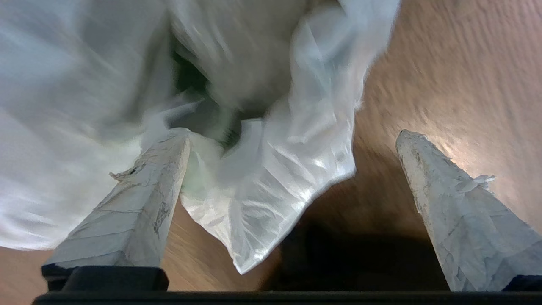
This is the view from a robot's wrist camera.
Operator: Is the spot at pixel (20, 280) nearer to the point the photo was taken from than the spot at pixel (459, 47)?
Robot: No.
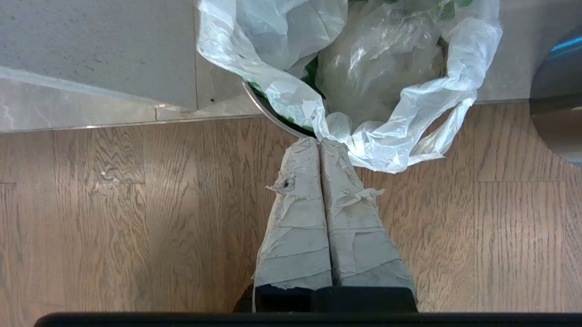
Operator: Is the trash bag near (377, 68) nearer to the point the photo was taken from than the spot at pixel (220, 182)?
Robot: Yes.
